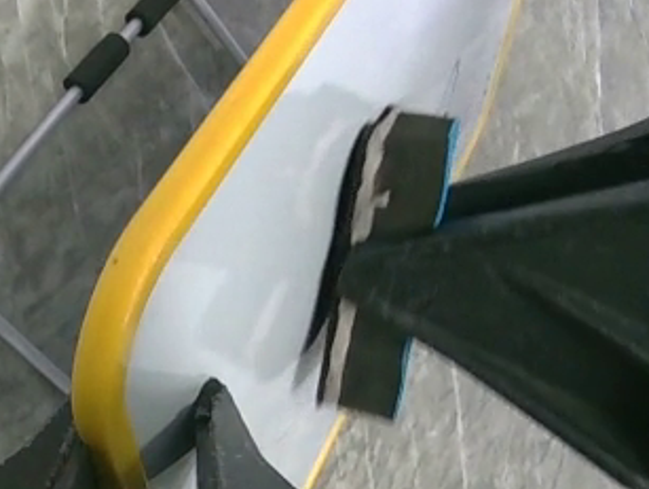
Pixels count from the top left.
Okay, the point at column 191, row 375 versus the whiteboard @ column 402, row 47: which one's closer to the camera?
point at column 191, row 375

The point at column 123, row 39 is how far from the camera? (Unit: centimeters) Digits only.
28.1

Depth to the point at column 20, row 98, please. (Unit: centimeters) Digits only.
25.7

